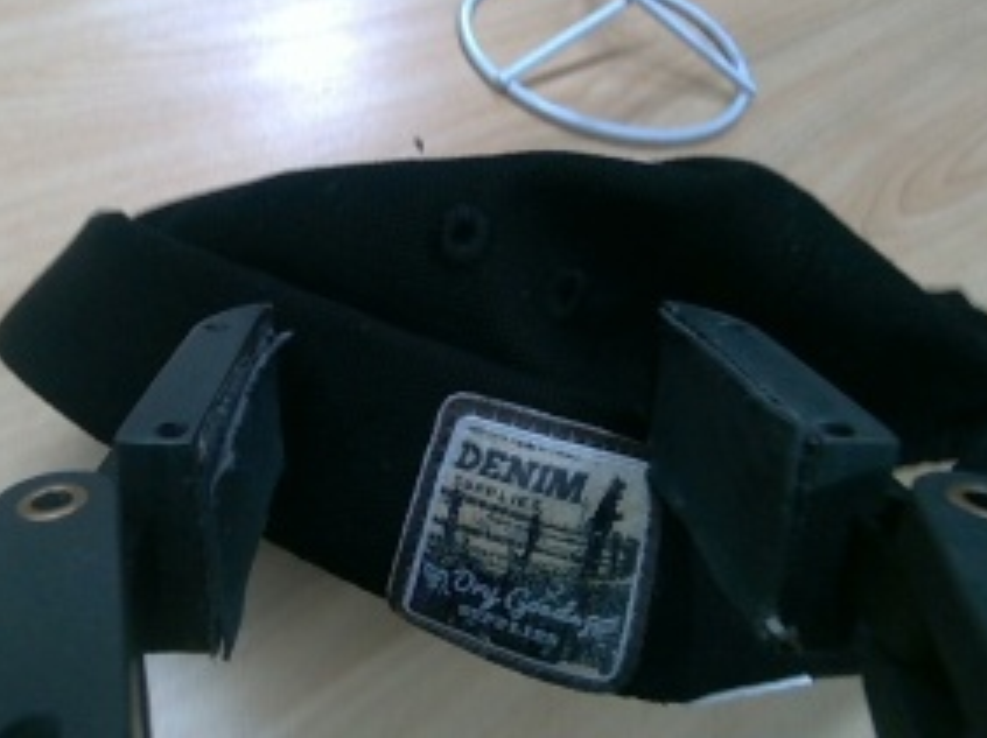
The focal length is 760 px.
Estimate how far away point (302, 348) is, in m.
0.119
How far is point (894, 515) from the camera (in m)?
0.069
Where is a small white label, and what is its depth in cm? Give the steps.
Pixel: (523, 575)
Opposite edges: (500, 663), (569, 421)
Span in pixels = sqrt((569 - 500)^2 + (663 - 421)^2) = 252 px
Real span ≈ 3.2 cm
Depth = focal length * real span / span in pixels = 760 * 3.2 / 252 = 9.7 cm
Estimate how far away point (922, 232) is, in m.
0.307
